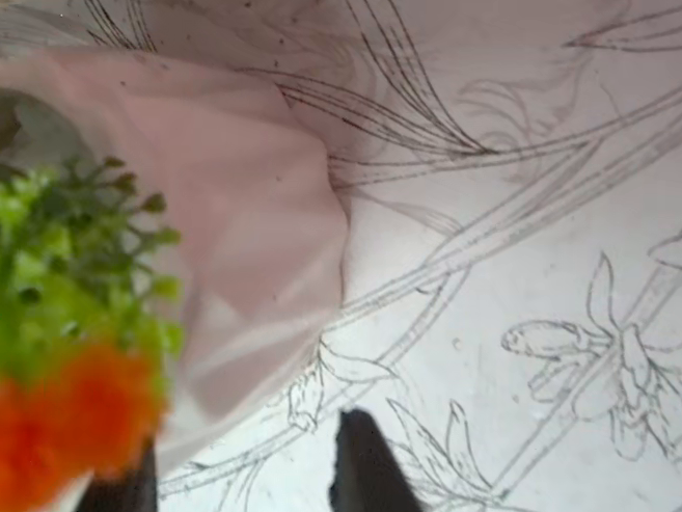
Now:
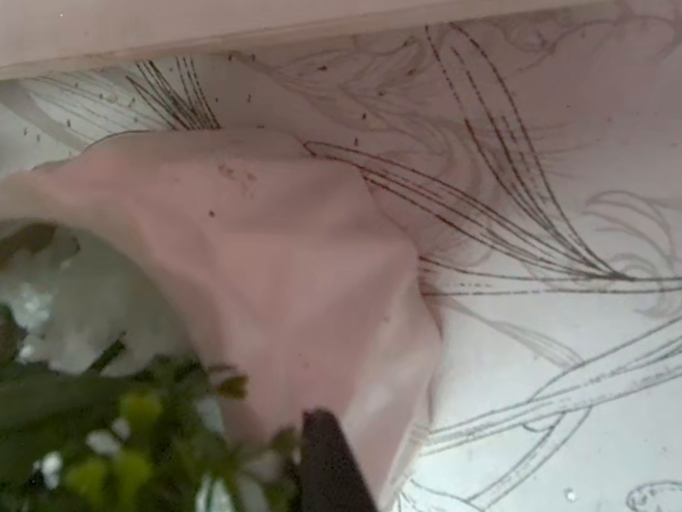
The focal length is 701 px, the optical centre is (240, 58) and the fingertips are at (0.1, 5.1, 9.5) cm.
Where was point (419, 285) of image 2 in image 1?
[329, 178]
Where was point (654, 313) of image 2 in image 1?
[516, 179]
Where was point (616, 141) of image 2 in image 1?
[479, 37]
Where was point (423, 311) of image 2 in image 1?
[332, 199]
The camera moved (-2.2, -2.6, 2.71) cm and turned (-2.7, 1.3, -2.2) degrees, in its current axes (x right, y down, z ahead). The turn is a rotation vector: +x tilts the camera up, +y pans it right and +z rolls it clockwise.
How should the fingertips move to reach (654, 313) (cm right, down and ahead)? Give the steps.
Match in image 1: (516, 179)
Lens distortion: small
Without the rotation = (516, 179) rotated by (2.7, -1.3, 2.2) degrees = (492, 154)
Disparity in x = 492 − 654 = -162 px
Pixels from centre = 492 − 240 = 252 px
Depth = (focal length × move right − pixels from centre × move ahead) / disparity = (701 × (-2.2) − 252 × 2.71) / (-162) = (-1542.2 − 682.92) / (-162) = -2225.12 / (-162) = 13.7 cm
Right of the camera ≈ 8.1 cm
Down from the camera ≈ 4.6 cm
From the fingertips = (right, down, depth) − fingertips = (8.1, 4.6, 13.7) − (0.1, 5.1, 9.5) = (8.0, -0.5, 4.2) cm
Between the fingers? no
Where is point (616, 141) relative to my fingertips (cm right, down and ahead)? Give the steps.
Match in image 1: (479, 37)
Lens distortion: small
Without the rotation = (479, 37) rotated by (2.7, -1.3, 2.2) degrees = (463, 13)
Disparity in x = 463 − 616 = -153 px
Pixels from centre = 463 − 240 = 223 px
Depth = (focal length × move right − pixels from centre × move ahead) / disparity = (701 × (-2.2) − 223 × 2.71) / (-153) = (-1542.2 − 604.33) / (-153) = -2146.53 / (-153) = 14.0 cm
Right of the camera ≈ 7.5 cm
Down from the camera ≈ 1.5 cm
From the fingertips = (right, down, depth) − fingertips = (7.5, 1.5, 14.0) − (0.1, 5.1, 9.5) = (7.4, -3.6, 4.5) cm
Between the fingers? no
